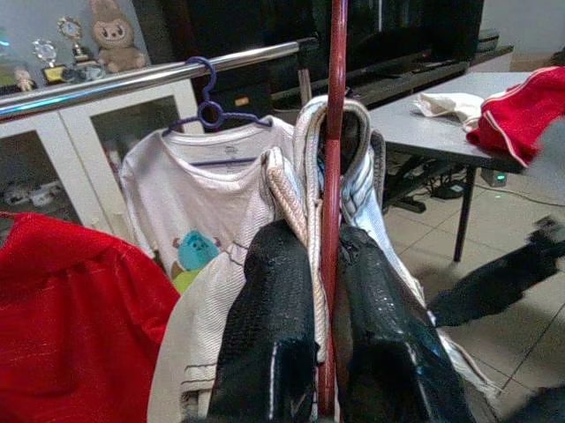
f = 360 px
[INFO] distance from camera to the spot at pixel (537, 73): 60.1 cm.
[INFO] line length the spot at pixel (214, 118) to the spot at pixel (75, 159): 54.3 cm.
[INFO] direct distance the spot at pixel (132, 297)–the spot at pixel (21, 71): 93.5 cm.
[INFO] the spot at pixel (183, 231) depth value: 66.6 cm.
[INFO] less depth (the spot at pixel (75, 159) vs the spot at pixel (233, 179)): The spot at pixel (233, 179).
